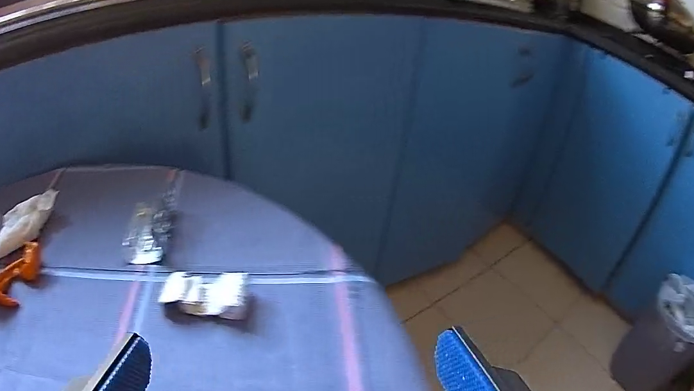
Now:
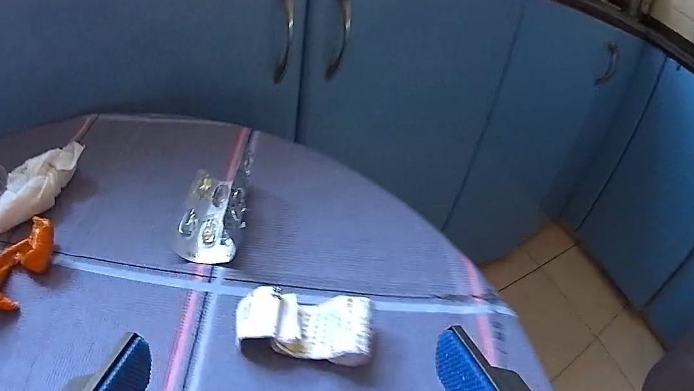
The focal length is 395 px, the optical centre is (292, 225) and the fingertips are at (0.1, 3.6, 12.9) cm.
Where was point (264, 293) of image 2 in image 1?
[176, 277]
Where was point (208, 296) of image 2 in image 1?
[145, 284]
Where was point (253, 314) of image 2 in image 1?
[166, 290]
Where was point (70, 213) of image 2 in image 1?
[50, 240]
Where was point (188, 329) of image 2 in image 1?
[131, 305]
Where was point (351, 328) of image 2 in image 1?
[232, 293]
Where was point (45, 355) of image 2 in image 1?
[39, 333]
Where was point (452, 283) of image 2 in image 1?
[319, 262]
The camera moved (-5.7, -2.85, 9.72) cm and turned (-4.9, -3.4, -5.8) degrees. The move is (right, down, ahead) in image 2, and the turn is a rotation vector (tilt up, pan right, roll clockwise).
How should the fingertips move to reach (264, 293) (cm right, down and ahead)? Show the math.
Match in image 1: (176, 277)
Lens distortion: too large to triangulate
Depth by eye ≈ 19.4 cm
Right of the camera = (x - centre x) · depth / focal length = (264 - 292) · 19.4 / 395 = -1.4 cm
Down from the camera = (y - centre y) · depth / focal length = (293 - 225) · 19.4 / 395 = 3.3 cm
From the fingertips = (right, down, depth) - fingertips = (-1.4, 3.3, 19.4) - (0.1, 3.6, 12.9) = (-1.5, -0.3, 6.5) cm
Between the fingers? no
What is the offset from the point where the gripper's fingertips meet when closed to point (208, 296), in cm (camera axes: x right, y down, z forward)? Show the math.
Match in image 1: (145, 284)
Lens distortion: small
Without the rotation = (145, 284) rotated by (4.9, 3.4, 5.8) degrees = (169, 236)
Shift in y = 236 - 296 = -60 px
Pixels from centre = 236 - 225 = 11 px
Depth = (focal length · move down - pixels from centre · move ahead) / shift = (395 · (-2.85) - 11 · 9.72) / (-60) = (-1125.75 - 106.92) / (-60) = -1232.67 / (-60) = 20.5 cm
Right of the camera = (x - centre x) · depth / focal length = (208 - 292) · 20.5 / 395 = -4.4 cm
Down from the camera = (y - centre y) · depth / focal length = (296 - 225) · 20.5 / 395 = 3.7 cm
From the fingertips = (right, down, depth) - fingertips = (-4.4, 3.7, 20.5) - (0.1, 3.6, 12.9) = (-4.5, 0.1, 7.6) cm
Between the fingers? no
